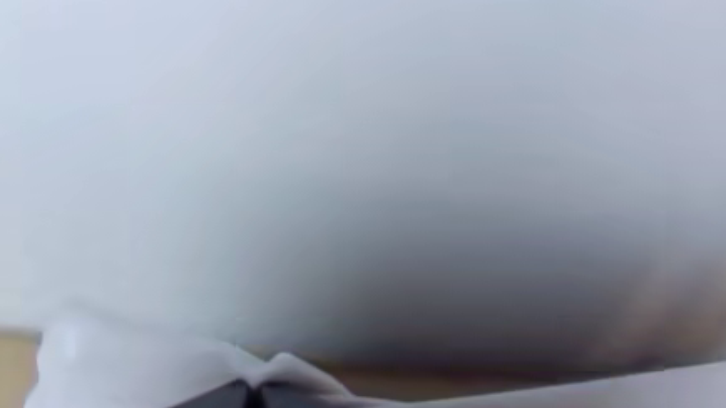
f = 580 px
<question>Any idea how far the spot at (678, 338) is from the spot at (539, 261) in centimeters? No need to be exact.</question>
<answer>37 centimetres</answer>
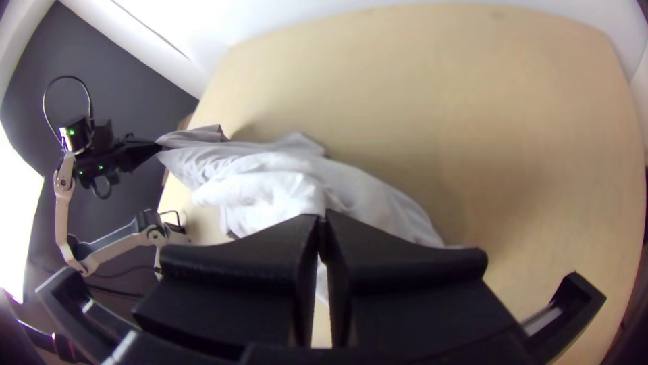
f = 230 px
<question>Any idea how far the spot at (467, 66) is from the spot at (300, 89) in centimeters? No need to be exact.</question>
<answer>33 centimetres</answer>
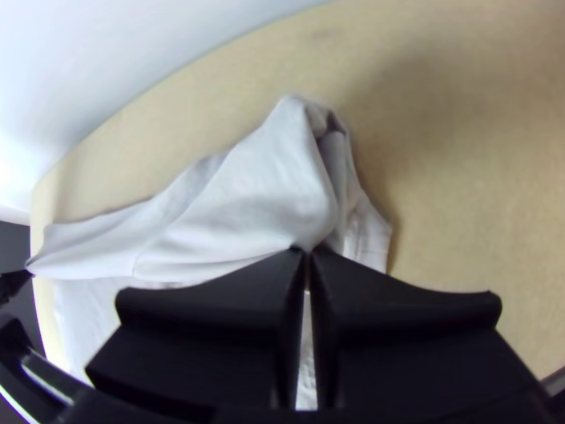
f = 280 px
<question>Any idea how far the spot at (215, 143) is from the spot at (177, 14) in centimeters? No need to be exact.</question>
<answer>15 centimetres</answer>
